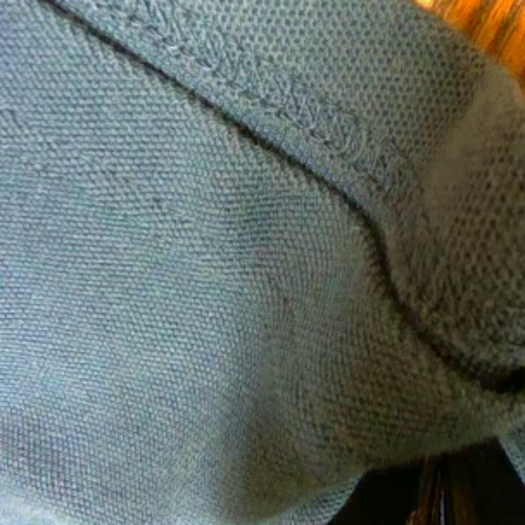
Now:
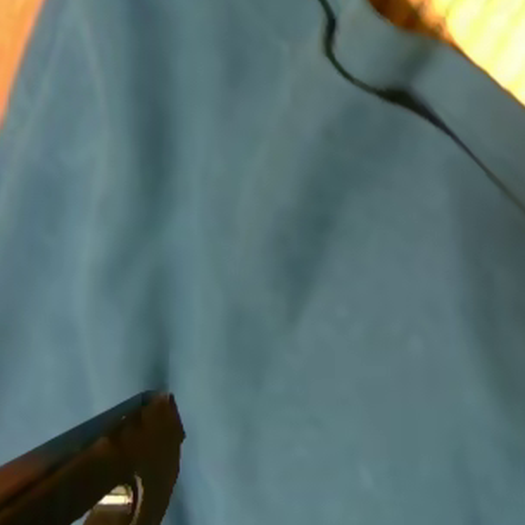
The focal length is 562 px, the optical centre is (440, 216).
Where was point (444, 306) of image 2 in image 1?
out of view
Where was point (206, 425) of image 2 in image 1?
out of view
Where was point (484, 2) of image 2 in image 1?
out of view
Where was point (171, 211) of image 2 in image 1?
out of view
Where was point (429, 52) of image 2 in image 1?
out of view
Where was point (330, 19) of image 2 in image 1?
out of view
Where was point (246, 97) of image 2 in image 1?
out of view
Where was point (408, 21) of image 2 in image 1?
out of view
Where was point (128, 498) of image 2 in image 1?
on the gripper
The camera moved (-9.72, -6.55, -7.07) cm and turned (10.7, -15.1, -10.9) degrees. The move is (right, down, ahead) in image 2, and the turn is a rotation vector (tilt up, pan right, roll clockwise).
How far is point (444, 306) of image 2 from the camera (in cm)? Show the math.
In image 1: out of view, so can't triangulate
Depth by eye ≈ 18.9 cm
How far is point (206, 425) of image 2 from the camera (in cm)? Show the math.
In image 1: out of view, so can't triangulate
Depth by eye ≈ 25.1 cm
